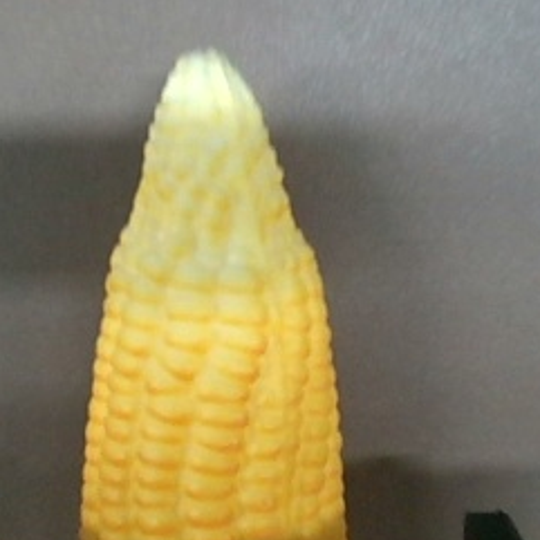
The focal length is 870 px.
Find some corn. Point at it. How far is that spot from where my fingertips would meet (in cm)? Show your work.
Where the fingertips would meet: pixel (212, 529), depth ~ 16.4 cm
Corn: pixel (216, 413), depth ~ 13.3 cm
Forward = object depth - fingertip depth = 13.3 - 16.4 = -3.1 cm
Right of the fingertips ~ 0.3 cm
Down from the fingertips ~ -2.9 cm
Distance = sqrt(forward**2 + right**2 + down**2) = sqrt((-3.1)**2 + 0.3**2 + (-2.9)**2) = 4.3 cm
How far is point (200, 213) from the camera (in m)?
0.137
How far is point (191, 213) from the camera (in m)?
0.137
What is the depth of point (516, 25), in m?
0.157
